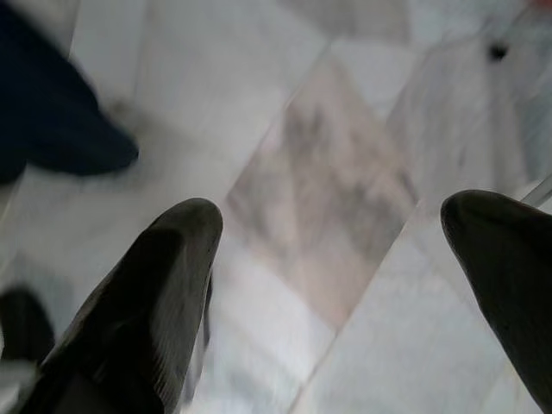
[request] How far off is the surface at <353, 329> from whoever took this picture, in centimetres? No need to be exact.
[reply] That's 64 centimetres.
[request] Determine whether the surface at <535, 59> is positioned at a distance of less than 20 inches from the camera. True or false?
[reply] False
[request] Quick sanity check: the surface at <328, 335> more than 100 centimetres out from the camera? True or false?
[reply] False
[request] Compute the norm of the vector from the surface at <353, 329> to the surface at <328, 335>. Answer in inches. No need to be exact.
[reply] They're about 2 inches apart.
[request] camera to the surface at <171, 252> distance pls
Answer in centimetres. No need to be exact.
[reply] It's roughly 7 centimetres from the lens.
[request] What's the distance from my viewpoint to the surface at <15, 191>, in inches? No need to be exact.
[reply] I'd estimate 22 inches.
